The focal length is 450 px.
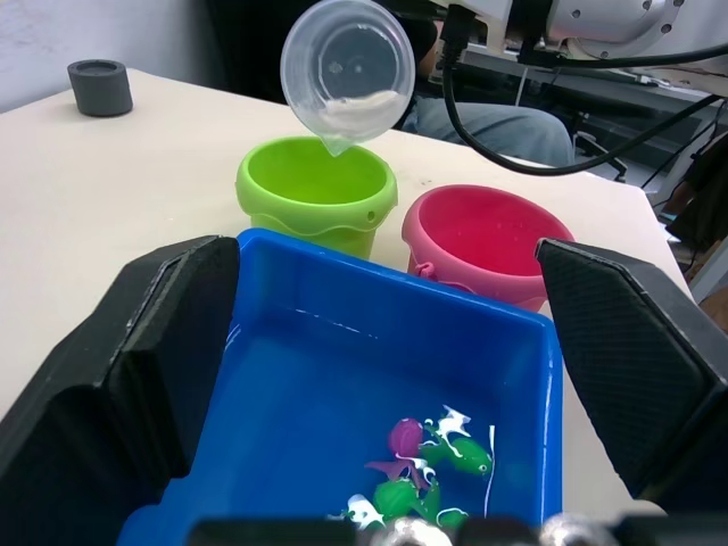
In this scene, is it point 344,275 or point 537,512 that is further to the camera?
point 344,275

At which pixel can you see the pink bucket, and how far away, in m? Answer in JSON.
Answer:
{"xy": [488, 241], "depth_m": 0.352}

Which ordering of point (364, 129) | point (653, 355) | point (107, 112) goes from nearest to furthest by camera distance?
1. point (653, 355)
2. point (364, 129)
3. point (107, 112)

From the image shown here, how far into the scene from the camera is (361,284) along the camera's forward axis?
10.81 inches

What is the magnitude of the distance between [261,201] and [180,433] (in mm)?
242

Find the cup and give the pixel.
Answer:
(347, 71)

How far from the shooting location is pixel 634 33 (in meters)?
0.257

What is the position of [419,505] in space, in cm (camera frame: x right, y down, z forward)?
(2.7, 11.5, 21.7)

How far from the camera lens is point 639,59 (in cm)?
26.4

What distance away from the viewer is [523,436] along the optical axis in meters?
0.218

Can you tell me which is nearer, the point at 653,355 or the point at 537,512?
the point at 653,355

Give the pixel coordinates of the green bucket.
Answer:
[316,193]

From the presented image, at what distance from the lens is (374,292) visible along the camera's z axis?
0.275 meters

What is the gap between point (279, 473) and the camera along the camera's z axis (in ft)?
0.769

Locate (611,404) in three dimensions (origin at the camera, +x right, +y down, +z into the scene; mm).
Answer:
(41, 22, 73)

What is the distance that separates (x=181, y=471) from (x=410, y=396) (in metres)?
0.223

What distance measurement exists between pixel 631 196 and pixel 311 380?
535 millimetres

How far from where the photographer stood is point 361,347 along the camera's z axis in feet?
0.985

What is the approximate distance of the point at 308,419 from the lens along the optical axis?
262 millimetres

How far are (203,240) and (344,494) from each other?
0.188m
